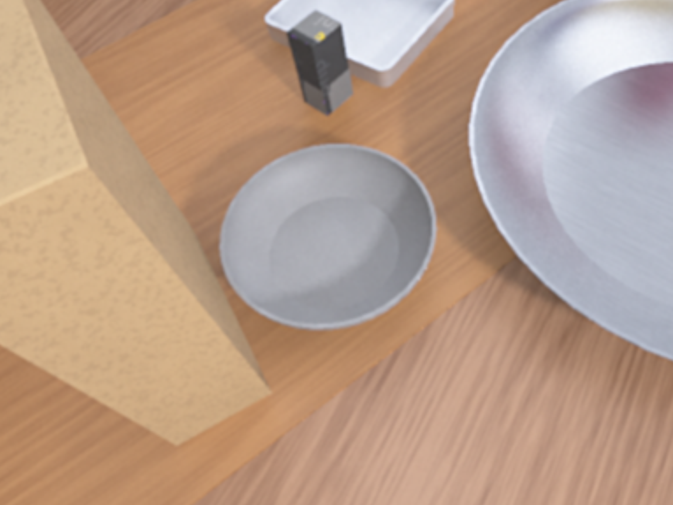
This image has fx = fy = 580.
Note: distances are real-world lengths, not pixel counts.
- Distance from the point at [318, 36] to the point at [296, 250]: 12.0 cm
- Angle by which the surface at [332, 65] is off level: 90°
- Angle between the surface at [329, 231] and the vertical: 90°
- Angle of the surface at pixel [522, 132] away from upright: 63°
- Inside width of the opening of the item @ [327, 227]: 10.5 cm
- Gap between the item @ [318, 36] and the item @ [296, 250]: 4.8 cm
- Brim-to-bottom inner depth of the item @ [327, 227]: 2.1 cm
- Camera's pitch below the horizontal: 58°
